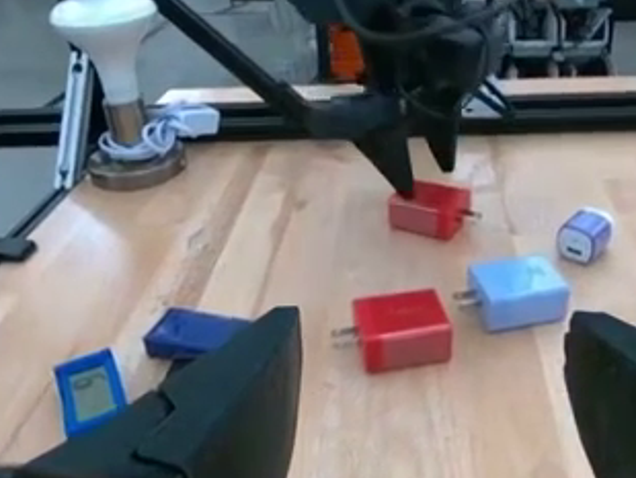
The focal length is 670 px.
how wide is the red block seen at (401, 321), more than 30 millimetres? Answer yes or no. yes
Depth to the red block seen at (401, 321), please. The depth is 409 millimetres.
